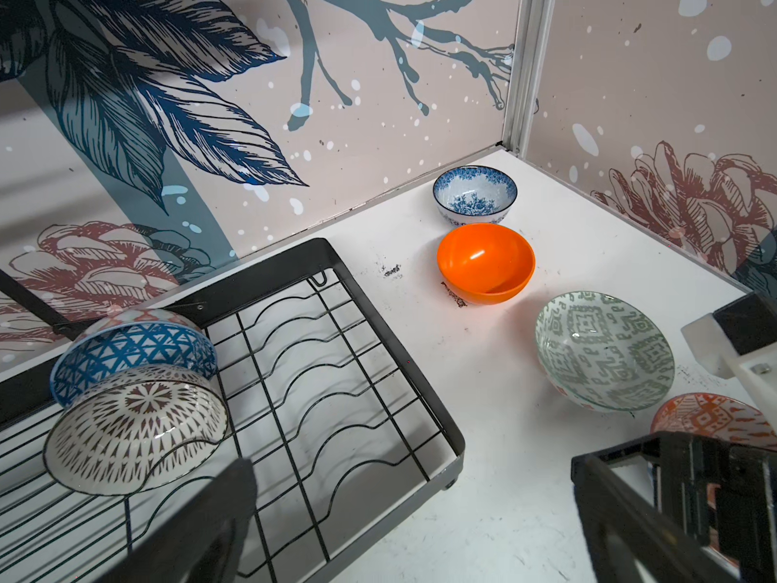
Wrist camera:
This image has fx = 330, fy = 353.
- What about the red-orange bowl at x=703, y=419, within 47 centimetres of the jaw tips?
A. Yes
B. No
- A. Yes
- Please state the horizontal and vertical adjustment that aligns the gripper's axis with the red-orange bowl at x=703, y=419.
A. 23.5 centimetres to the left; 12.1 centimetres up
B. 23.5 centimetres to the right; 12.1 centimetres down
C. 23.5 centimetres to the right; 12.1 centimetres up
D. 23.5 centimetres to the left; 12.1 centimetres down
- B. 23.5 centimetres to the right; 12.1 centimetres down
